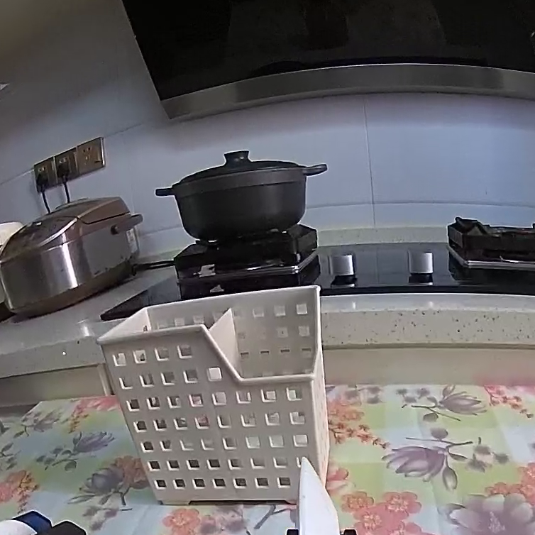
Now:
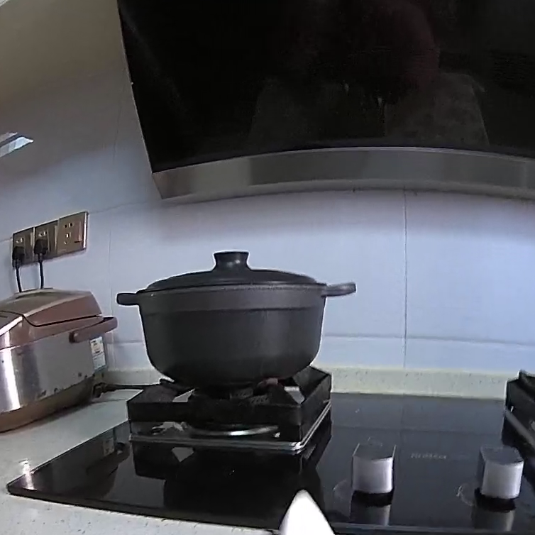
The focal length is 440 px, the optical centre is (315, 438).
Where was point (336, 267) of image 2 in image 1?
[312, 155]
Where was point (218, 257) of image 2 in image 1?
[227, 156]
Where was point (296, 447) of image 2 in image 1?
[295, 269]
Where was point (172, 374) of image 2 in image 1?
[203, 235]
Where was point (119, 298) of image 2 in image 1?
[158, 191]
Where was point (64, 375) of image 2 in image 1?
[109, 259]
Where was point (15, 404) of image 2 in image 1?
[75, 283]
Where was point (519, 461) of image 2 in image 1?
[429, 252]
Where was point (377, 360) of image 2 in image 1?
[352, 222]
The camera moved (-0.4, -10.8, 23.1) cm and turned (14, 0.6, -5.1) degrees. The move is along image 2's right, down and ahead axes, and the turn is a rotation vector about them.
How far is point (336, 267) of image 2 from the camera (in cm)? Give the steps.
Same point in image 1: (312, 155)
Lens distortion: too large to triangulate
Depth by eye ≈ 74.3 cm
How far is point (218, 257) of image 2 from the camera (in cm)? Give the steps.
Same point in image 1: (227, 156)
Lens distortion: too large to triangulate
Depth by eye ≈ 49.4 cm
